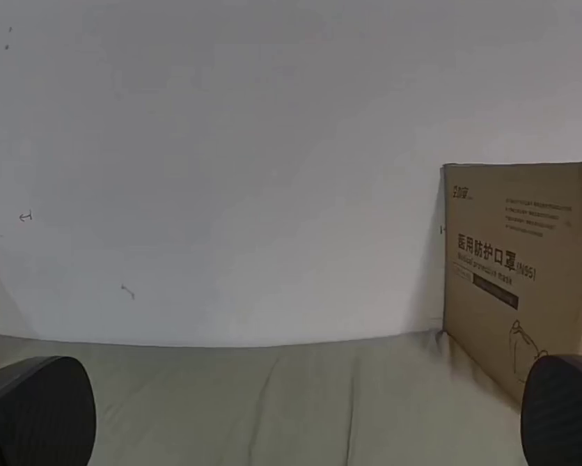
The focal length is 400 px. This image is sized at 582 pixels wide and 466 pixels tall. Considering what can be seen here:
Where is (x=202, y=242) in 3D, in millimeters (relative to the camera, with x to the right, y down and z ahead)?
(-245, 30, 1089)

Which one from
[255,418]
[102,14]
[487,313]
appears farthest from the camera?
[102,14]

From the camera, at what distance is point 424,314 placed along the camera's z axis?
114.6cm

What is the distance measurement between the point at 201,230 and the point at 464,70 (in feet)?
2.95

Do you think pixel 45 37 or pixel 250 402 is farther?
pixel 45 37

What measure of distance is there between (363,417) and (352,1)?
3.501ft

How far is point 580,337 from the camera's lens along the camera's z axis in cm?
53.1

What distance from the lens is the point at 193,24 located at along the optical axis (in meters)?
0.99

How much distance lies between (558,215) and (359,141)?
1.960ft

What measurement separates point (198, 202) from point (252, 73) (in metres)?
0.39

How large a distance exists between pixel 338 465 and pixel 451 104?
969 millimetres

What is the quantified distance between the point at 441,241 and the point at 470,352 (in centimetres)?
33.9

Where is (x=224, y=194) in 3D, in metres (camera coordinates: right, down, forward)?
(-0.183, -0.103, 1.071)

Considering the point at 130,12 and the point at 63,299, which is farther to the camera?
the point at 63,299

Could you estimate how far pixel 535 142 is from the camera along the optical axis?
1.06m

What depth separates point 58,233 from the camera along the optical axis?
3.515 feet

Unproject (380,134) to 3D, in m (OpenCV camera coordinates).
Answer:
(0.251, -0.271, 1.061)

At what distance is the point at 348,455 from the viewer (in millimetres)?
629

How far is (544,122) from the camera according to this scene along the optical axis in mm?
1053

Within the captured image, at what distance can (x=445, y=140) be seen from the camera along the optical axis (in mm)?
1067

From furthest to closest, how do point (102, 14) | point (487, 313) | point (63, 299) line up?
point (63, 299), point (102, 14), point (487, 313)

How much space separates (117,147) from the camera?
104.1 cm

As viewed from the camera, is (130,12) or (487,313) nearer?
(487,313)
